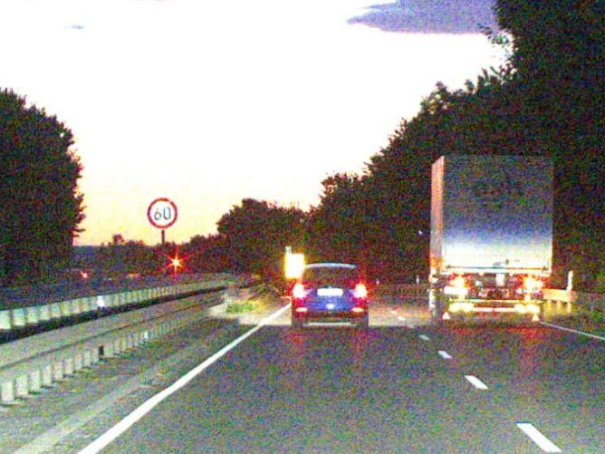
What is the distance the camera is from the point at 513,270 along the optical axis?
70618 millimetres

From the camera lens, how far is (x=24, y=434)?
24915mm

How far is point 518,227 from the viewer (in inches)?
2780

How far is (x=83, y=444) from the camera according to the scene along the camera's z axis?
82.2 ft
